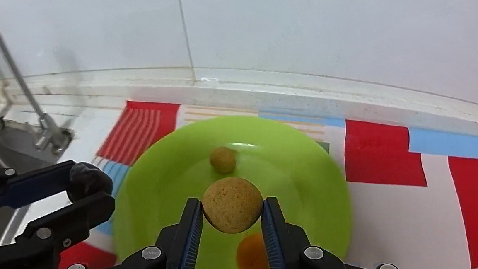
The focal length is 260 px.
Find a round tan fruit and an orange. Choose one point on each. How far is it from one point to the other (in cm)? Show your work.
Round tan fruit: at (232, 209), depth ≈ 10.8 cm
Orange: at (252, 259), depth ≈ 16.5 cm
Difference across the image ≈ 5.7 cm
Depth difference = 16.5 - 10.8 = 5.7 cm
Total distance = √(difference across the image² + depth difference²) = √(5.7² + 5.7²) = 8.1 cm
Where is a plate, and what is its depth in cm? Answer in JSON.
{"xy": [310, 175], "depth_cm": 23.5}
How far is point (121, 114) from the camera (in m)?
0.322
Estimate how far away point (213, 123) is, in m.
0.286
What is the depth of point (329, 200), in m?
0.213
